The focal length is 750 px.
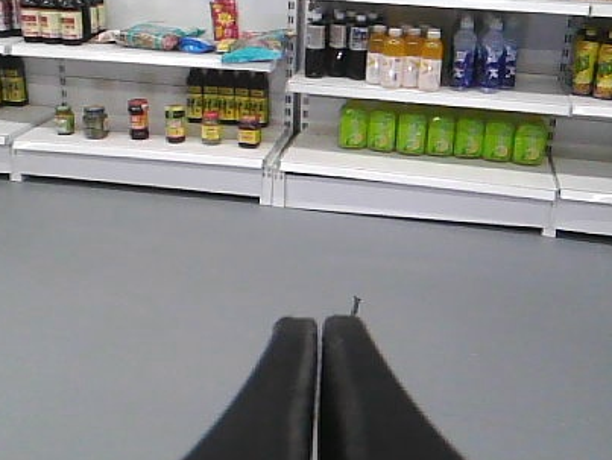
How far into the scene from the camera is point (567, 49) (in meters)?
2.465

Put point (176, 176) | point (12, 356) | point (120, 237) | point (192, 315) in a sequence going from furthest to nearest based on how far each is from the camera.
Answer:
1. point (176, 176)
2. point (120, 237)
3. point (192, 315)
4. point (12, 356)

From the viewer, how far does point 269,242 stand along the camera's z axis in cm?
225.5

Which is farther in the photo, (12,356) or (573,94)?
(573,94)

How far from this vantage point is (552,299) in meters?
1.990

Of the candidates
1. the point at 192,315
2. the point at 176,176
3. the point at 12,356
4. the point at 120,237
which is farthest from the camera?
the point at 176,176

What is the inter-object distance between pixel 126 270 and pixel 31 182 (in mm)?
761

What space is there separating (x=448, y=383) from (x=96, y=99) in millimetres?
1831

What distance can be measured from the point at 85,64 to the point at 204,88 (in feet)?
1.648

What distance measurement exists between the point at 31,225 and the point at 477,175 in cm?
139.3

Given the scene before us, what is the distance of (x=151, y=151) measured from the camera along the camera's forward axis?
98.98 inches

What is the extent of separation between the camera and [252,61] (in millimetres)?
2367

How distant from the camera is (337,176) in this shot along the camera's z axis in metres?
2.398

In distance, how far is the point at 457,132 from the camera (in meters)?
2.466

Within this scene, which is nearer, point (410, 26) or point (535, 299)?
point (535, 299)

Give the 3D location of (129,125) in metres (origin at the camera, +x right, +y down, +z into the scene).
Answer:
(-0.642, -0.382, 2.739)

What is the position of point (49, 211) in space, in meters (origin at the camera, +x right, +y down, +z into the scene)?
(-0.813, -0.059, 2.410)

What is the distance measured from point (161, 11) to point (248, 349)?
1.496 meters

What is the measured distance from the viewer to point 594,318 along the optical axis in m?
1.918

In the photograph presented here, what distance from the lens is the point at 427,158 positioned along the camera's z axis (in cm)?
249.2

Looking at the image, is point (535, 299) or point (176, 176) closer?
point (535, 299)

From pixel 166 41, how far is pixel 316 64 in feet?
1.638

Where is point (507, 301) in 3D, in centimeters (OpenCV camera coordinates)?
(52.8, 18.7, 197.6)
